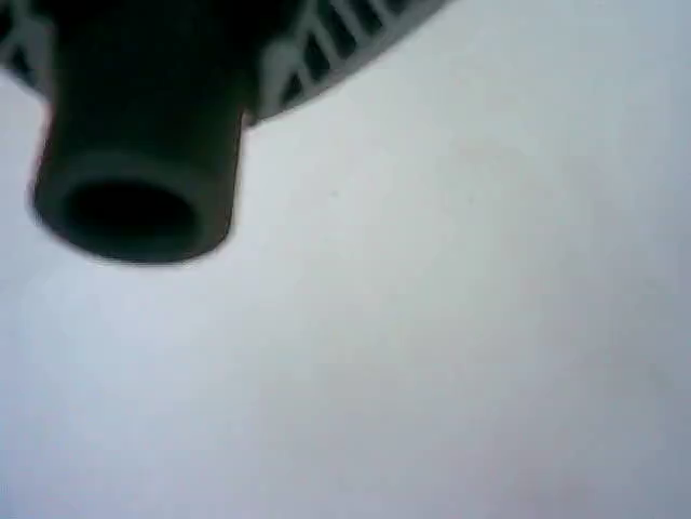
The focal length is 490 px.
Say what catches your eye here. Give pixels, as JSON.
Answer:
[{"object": "dark sleeve", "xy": [135, 174]}]

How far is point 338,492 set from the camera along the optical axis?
253mm

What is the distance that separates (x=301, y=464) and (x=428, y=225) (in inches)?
5.50

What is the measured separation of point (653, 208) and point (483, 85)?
0.083 m

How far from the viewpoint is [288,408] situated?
0.807ft

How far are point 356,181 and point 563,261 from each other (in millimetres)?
93

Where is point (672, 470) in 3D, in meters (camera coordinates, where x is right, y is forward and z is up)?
(0.151, 0.221, -0.099)

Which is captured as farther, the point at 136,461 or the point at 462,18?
the point at 136,461

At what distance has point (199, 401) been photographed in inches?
9.99

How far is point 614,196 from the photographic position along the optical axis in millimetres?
196

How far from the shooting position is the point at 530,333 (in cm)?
21.6

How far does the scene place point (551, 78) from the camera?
0.190 metres

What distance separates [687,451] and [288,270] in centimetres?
19.6

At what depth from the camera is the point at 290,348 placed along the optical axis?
237 mm

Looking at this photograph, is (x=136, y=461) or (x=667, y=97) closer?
(x=667, y=97)

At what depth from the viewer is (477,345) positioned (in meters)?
0.221

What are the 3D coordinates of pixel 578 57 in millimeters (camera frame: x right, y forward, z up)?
(90, 186, 73)
